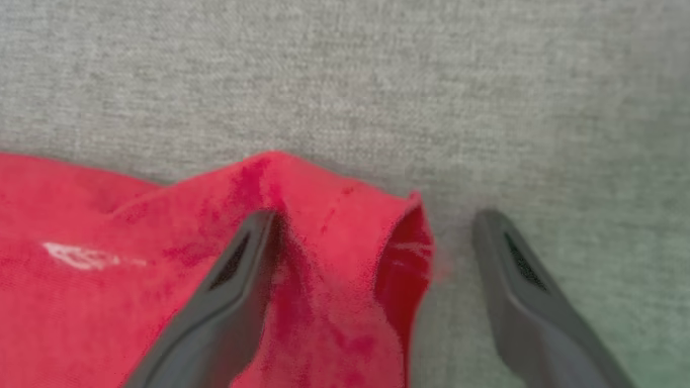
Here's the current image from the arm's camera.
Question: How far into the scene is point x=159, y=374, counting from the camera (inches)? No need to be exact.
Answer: 3 inches.

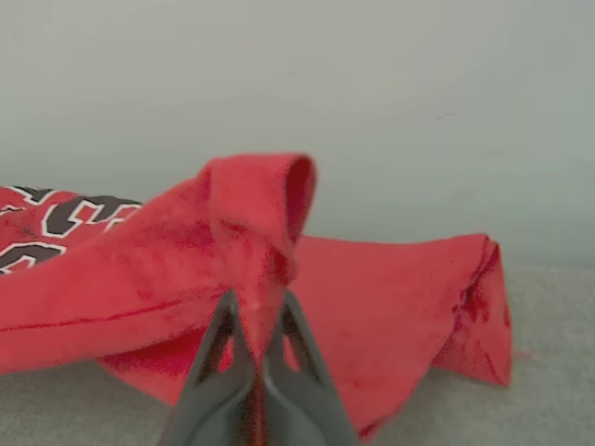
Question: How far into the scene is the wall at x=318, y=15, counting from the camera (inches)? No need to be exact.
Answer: 13 inches.

